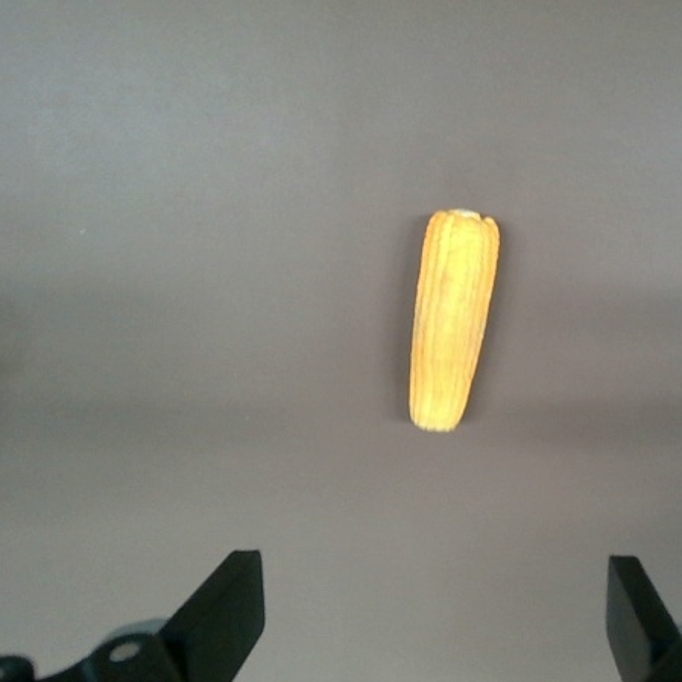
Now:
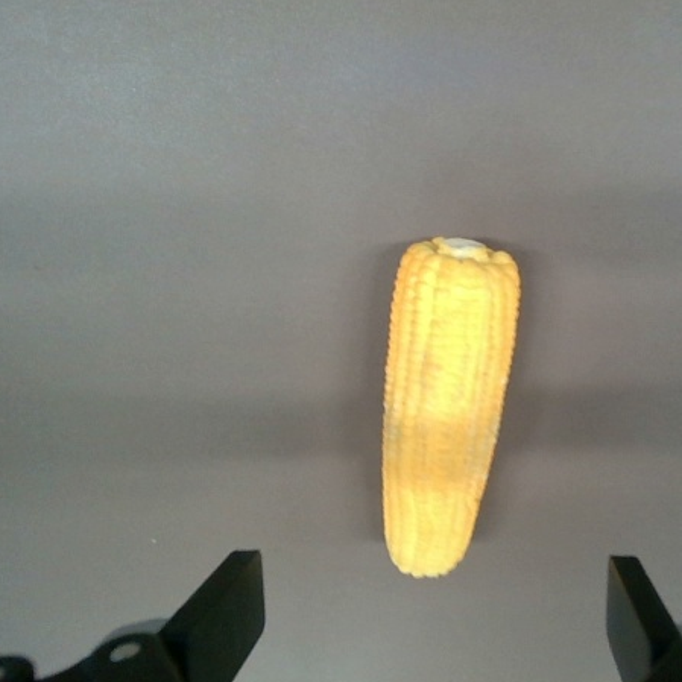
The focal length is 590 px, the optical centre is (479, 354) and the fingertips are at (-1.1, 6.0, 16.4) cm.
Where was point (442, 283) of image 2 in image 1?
[455, 229]
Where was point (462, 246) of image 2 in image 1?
[466, 212]
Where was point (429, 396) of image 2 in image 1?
[445, 298]
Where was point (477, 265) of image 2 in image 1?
[475, 221]
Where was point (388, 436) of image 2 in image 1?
[417, 329]
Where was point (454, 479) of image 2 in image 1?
[457, 356]
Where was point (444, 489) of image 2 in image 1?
[451, 363]
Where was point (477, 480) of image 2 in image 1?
[471, 360]
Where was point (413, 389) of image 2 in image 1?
[435, 294]
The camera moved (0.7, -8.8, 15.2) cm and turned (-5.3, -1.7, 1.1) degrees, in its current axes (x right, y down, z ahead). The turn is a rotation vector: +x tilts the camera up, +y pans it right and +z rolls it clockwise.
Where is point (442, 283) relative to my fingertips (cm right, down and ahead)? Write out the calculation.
Match in image 1: (455, 229)
Lens distortion: small
With the camera's turn undone = (455, 229) rotated by (5.3, 1.7, -1.1) degrees = (469, 171)
Shift in y = 171 − 283 = -112 px
Pixels from centre = 171 − 354 = -183 px
Depth = (focal length × move down − pixels from centre × move ahead) ÷ shift = (590 × (-8.8) − (-183) × 15.2) ÷ (-112) = (-5192 − (-2781.6)) ÷ (-112) = -2410.4 ÷ (-112) = 21.5 cm
Right of the camera = (x − centre x) × depth ÷ focal length = (442 − 479) × 21.5 ÷ 590 = -1.3 cm
Down from the camera = (y − centre y) × depth ÷ focal length = (283 − 354) × 21.5 ÷ 590 = -2.6 cm
From the fingertips = (right, down, depth) − fingertips = (-1.3, -2.6, 21.5) − (-1.1, 6.0, 16.4) = (-0.2, -8.6, 5.1) cm
Between the fingers? no
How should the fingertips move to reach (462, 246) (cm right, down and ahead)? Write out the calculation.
Match in image 1: (466, 212)
Lens distortion: small
With the camera's turn undone = (466, 212) rotated by (5.3, 1.7, -1.1) degrees = (480, 153)
Shift in y = 153 − 246 = -93 px
Pixels from centre = 153 − 354 = -201 px
Depth = (focal length × move down − pixels from centre × move ahead) ÷ shift = (590 × (-8.8) − (-201) × 15.2) ÷ (-93) = (-5192 − (-3055.2)) ÷ (-93) = -2136.8 ÷ (-93) = 23.0 cm
Right of the camera = (x − centre x) × depth ÷ focal length = (462 − 479) × 23.0 ÷ 590 = -0.7 cm
Down from the camera = (y − centre y) × depth ÷ focal length = (246 − 354) × 23.0 ÷ 590 = -4.2 cm
From the fingertips = (right, down, depth) − fingertips = (-0.7, -4.2, 23.0) − (-1.1, 6.0, 16.4) = (0.4, -10.2, 6.6) cm
Between the fingers? no
